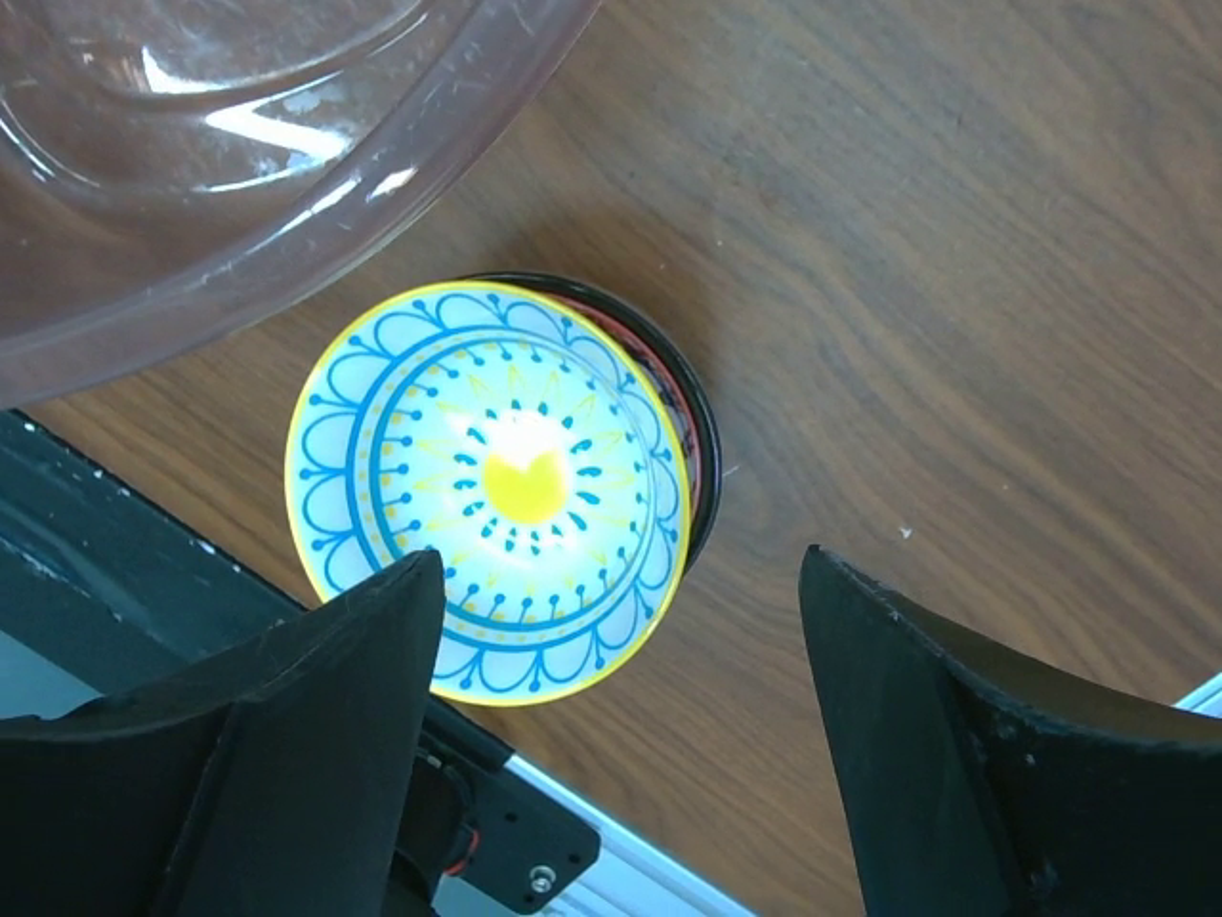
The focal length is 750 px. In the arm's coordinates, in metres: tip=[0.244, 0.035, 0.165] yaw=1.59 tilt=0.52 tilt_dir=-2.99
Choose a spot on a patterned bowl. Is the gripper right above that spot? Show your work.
Patterned bowl: at (487, 488)
Spot straight below the gripper: (639, 448)
Offset right in the picture: about -0.055 m
Offset up in the picture: about -0.027 m
Picture right, in the arm's axes = (cos(yaw), sin(yaw)) = (cos(1.59), sin(1.59)) = (-0.019, 1.000)
Picture up, in the arm's axes = (-sin(yaw), cos(yaw)) = (-1.000, -0.019)
Move = offset right * picture right + offset up * picture up = -0.055 * (-0.019, 1.000) + (-0.027) * (-1.000, -0.019) = (0.028, -0.054) m
Target = tip + move = (0.244, 0.035) + (0.028, -0.054) = (0.272, -0.019) m
Length of the move = sqrt(0.028^2 + (-0.054)^2) = 0.061 m
Lined up (within 0.02 m)? 0.061 >= 0.02, so no
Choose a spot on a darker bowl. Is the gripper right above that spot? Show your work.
Darker bowl: at (682, 411)
Spot straight below the gripper: (639, 448)
Offset right in the picture: about 0.011 m
Offset up in the picture: about 0.011 m
Picture right, in the arm's axes = (cos(yaw), sin(yaw)) = (cos(1.59), sin(1.59)) = (-0.019, 1.000)
Picture up, in the arm's axes = (-sin(yaw), cos(yaw)) = (-1.000, -0.019)
Move = offset right * picture right + offset up * picture up = 0.011 * (-0.019, 1.000) + 0.011 * (-1.000, -0.019) = (-0.011, 0.011) m
Target = tip + move = (0.244, 0.035) + (-0.011, 0.011) = (0.233, 0.046) m
Length of the move = sqrt((-0.011)^2 + 0.011^2) = 0.016 m
Lined up (within 0.02 m)? 0.016 < 0.02, so yes
